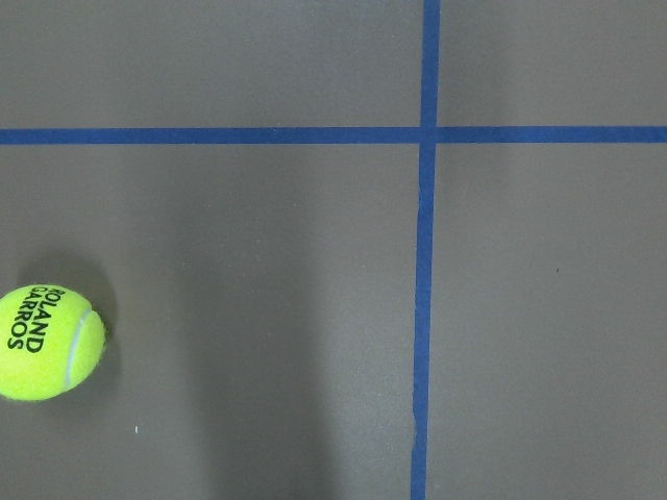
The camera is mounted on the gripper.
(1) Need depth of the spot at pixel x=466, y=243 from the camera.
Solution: 30.5 cm
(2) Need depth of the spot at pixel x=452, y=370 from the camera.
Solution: 31.4 cm
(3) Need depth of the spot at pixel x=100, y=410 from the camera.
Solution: 33.2 cm
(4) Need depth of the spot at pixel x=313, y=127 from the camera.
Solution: 30.3 cm
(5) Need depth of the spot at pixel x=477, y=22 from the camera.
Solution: 29.0 cm
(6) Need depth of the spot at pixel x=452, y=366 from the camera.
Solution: 31.3 cm
